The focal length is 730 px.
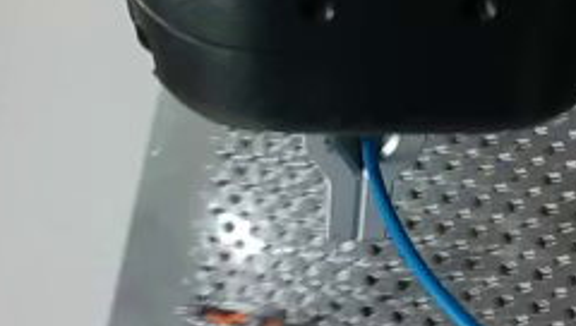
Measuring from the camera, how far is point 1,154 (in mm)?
562

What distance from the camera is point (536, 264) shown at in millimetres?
440

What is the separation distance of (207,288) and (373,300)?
0.11 meters

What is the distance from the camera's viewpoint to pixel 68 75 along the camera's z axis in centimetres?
57.0

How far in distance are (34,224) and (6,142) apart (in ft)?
0.23

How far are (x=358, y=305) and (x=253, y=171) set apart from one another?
0.378 ft

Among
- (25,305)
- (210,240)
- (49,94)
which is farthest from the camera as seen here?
(49,94)

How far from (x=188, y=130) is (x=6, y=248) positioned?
0.539 feet

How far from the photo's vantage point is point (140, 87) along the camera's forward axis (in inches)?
21.74

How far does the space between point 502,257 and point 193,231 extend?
7.96 inches

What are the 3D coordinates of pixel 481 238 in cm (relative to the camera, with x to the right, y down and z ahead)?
(12.0, 4.7, 45.1)

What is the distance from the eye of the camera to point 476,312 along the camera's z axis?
0.44 meters

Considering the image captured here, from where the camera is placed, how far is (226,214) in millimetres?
491

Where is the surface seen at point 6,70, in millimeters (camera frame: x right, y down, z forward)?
(-223, -73, 584)

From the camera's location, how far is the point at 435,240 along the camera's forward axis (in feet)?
1.50

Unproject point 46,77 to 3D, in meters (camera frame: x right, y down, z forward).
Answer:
(-0.188, -0.066, 0.573)

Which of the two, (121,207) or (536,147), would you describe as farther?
(121,207)

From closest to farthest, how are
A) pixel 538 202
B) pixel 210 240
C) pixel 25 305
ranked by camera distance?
pixel 538 202, pixel 210 240, pixel 25 305

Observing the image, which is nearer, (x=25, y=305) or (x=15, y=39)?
(x=25, y=305)

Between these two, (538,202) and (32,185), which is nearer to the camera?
(538,202)

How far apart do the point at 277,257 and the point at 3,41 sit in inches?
11.65

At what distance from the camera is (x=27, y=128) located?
0.56 m

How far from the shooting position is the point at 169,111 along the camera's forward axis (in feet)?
1.71
